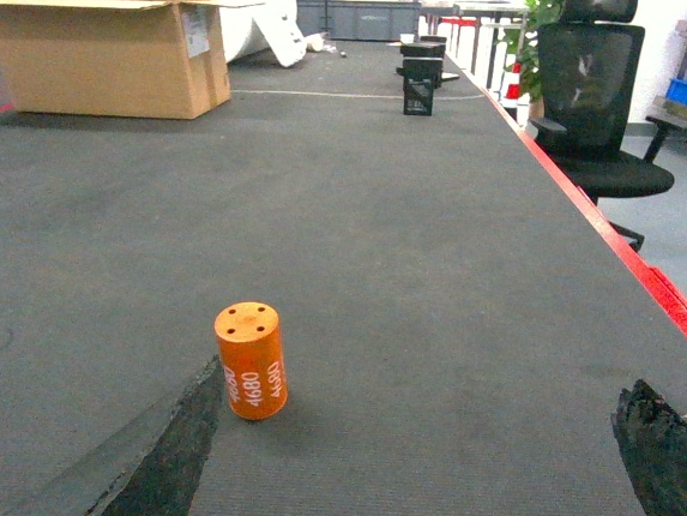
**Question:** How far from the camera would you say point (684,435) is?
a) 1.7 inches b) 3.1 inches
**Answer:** b

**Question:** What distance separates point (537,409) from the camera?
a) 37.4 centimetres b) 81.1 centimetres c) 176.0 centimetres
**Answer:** a

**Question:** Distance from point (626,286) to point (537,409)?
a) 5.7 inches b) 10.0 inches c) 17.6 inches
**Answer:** b

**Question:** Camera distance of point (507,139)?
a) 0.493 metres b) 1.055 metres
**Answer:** b

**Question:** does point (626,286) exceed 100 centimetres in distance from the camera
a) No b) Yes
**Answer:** a

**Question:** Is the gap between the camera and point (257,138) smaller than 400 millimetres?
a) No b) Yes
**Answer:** a

